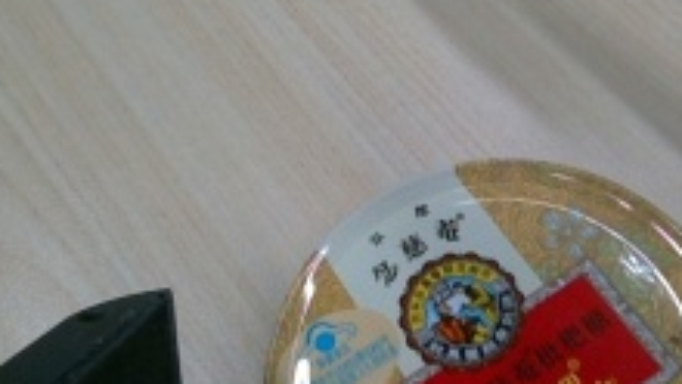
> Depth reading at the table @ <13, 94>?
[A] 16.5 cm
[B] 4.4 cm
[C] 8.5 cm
A
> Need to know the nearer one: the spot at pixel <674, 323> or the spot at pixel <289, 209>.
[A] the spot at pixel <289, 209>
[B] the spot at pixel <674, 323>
B
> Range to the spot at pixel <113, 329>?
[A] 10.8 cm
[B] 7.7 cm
B
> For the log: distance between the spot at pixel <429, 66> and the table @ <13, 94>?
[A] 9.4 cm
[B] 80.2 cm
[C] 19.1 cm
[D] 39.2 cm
A
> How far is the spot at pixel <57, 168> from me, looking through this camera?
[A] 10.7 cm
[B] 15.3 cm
B
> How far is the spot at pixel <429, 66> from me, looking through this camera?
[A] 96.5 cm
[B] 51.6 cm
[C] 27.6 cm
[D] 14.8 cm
D
